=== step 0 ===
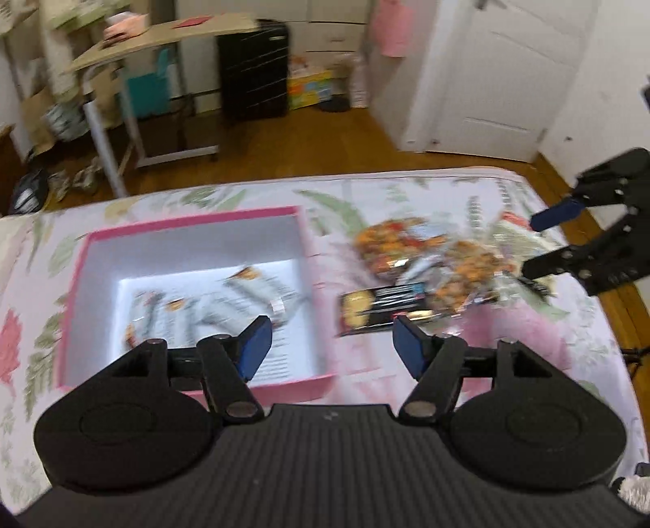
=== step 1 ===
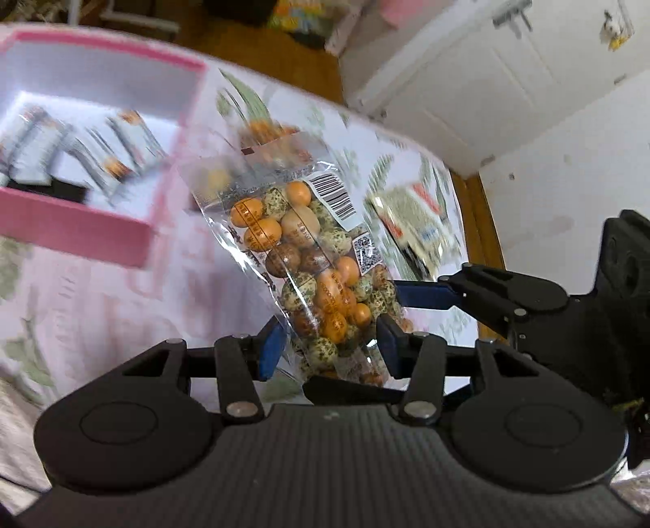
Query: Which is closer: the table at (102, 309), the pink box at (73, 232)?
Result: It looks like the pink box is nearer.
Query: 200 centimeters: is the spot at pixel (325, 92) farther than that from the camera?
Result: no
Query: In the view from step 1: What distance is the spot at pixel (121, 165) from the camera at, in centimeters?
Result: I'd estimate 27.6 centimeters.
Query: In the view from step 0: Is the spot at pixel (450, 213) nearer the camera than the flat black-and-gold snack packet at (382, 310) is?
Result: no
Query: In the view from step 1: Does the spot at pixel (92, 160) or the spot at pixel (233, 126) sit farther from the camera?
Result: That's the spot at pixel (233, 126).
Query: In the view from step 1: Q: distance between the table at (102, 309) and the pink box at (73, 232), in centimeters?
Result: Straight line: 8.2 centimeters.
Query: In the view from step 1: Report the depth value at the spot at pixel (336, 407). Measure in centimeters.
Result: I'd estimate 6.3 centimeters.
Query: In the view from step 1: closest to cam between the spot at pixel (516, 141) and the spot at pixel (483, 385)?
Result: The spot at pixel (483, 385) is closest.
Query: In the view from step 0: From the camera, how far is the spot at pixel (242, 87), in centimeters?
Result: It's roughly 131.2 centimeters from the lens.
